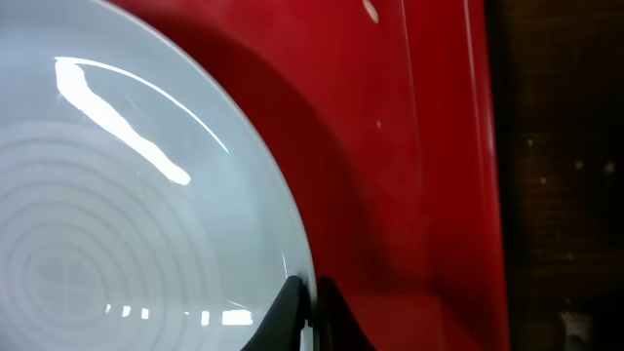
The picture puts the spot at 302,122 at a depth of 9.5 centimetres.
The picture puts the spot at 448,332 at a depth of 9.9 centimetres.
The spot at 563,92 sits 8.5 centimetres from the camera.
